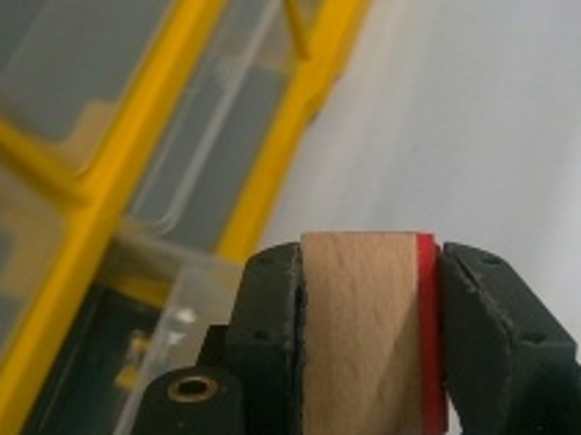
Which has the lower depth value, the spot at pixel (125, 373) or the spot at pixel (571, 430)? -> The spot at pixel (571, 430).
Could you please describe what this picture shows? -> A dark gripper holds a wooden block with a red side above a pale surface, next to a yellow-framed object with clear plastic compartments.
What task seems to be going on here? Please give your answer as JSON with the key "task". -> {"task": "picking up or moving a wooden block"}
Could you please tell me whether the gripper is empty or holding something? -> Holding something
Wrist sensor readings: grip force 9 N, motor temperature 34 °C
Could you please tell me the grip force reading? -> 9 N
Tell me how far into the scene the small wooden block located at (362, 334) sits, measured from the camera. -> Around 8.5 cm.
